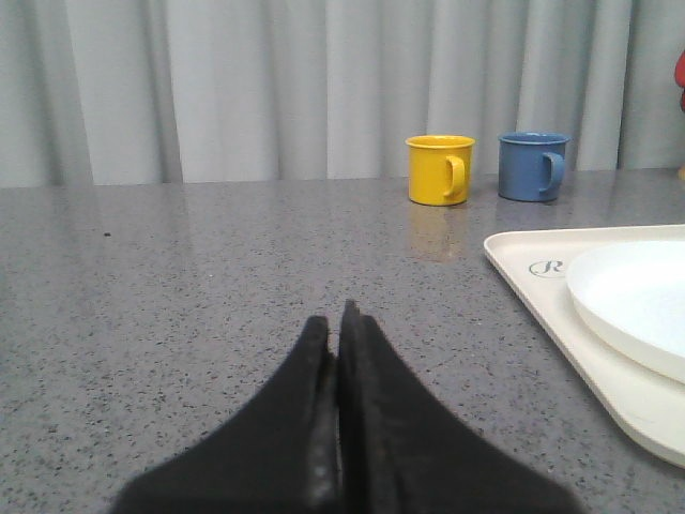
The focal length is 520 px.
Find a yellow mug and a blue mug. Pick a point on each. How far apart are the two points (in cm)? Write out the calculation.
Yellow mug: pixel (439, 157), depth ~ 55.2 cm
Blue mug: pixel (531, 155), depth ~ 56.1 cm
Offset across the image ~ 9.9 cm
Depth offset = 56.1 - 55.2 = 0.9 cm
Straight-line distance = sqrt(offset across the image**2 + depth offset**2) = sqrt(9.9**2 + 0.9**2) = 9.9 cm
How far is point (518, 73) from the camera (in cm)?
71.1
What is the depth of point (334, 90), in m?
0.686
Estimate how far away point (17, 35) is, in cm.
65.7
